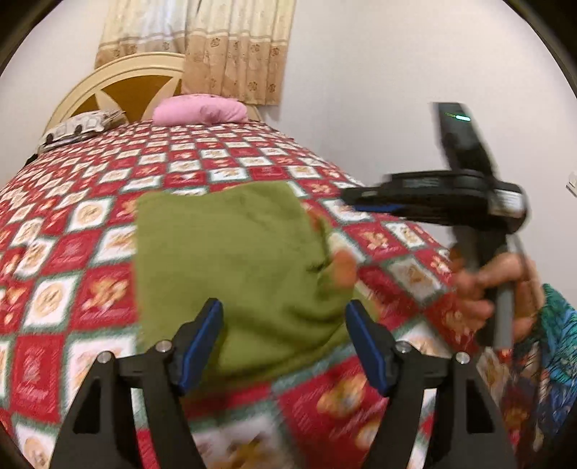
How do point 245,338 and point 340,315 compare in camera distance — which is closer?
point 245,338

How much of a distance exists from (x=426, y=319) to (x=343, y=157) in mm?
1734

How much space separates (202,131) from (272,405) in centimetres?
98.1

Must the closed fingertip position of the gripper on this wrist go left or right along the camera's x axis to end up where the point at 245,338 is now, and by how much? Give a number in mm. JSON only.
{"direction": "left", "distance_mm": 23}

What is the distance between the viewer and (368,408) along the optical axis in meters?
0.128

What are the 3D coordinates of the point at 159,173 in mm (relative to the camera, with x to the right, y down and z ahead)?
(-270, -162, 417)

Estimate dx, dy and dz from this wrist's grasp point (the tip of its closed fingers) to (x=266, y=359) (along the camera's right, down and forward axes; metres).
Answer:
(-0.010, 0.039, 0.002)

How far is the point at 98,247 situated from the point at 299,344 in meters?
0.270

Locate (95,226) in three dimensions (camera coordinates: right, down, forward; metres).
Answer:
(-0.284, -0.031, 0.247)

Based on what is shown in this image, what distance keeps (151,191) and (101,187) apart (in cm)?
14.6

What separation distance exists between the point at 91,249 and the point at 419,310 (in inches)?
16.53

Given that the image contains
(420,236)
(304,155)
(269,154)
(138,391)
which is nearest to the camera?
(138,391)

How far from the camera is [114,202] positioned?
0.303 metres

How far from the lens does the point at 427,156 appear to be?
39.85 inches

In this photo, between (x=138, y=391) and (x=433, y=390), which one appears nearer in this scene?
(x=138, y=391)

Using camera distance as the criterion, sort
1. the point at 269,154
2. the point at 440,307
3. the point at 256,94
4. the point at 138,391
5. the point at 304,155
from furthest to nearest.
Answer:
the point at 256,94 → the point at 304,155 → the point at 269,154 → the point at 440,307 → the point at 138,391

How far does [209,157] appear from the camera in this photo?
54.1 cm

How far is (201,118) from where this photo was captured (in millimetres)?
935

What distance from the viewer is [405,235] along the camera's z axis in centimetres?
36.6

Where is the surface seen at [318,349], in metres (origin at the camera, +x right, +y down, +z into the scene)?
(0.028, 0.079, 0.157)

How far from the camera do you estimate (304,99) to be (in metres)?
1.587

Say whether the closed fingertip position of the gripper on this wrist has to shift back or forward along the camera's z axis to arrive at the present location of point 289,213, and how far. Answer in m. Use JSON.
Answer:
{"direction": "forward", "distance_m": 0.118}

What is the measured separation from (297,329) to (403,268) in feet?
0.703

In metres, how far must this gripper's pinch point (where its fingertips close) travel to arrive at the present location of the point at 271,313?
0.014

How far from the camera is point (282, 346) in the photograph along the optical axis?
141mm

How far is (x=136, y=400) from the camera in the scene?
0.102 metres

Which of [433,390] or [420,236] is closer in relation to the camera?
[433,390]
